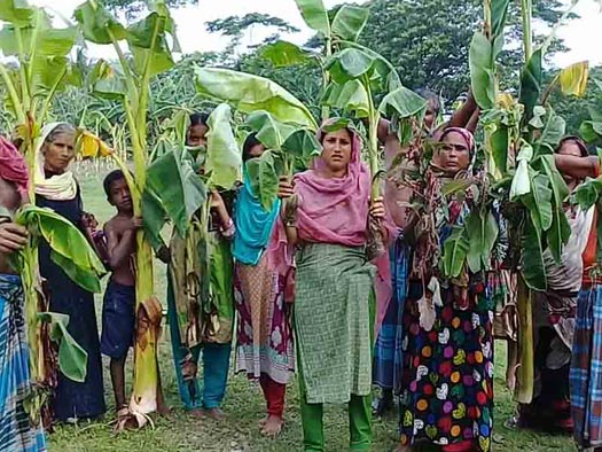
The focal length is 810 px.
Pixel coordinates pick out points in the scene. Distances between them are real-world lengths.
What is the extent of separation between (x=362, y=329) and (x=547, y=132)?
1269 mm

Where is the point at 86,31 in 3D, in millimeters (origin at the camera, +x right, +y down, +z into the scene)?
(-1079, -978, 4067)

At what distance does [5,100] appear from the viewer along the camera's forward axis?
4171 millimetres

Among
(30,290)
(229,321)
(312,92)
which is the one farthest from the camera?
(312,92)

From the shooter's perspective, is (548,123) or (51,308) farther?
(51,308)

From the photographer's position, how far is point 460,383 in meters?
3.95

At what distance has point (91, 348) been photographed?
455 cm

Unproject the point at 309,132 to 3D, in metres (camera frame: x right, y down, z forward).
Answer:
(0.04, -0.43, 3.73)

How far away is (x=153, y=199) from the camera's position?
4.22 m

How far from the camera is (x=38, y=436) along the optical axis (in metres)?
3.40

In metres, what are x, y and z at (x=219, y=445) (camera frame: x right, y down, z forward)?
(-0.44, 1.19, 4.37)

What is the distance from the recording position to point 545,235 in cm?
366

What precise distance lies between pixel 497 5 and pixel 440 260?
1.20 meters

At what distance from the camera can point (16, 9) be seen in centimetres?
355

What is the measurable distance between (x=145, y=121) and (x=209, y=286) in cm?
98

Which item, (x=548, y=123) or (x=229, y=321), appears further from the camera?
(x=229, y=321)

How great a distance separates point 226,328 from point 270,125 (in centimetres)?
136

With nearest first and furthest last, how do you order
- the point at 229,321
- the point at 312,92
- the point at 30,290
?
the point at 30,290 < the point at 229,321 < the point at 312,92

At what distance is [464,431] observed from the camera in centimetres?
395

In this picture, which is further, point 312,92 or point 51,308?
point 312,92

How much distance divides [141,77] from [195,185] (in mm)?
725

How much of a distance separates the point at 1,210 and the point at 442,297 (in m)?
2.08

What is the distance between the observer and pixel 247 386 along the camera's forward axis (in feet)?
17.9
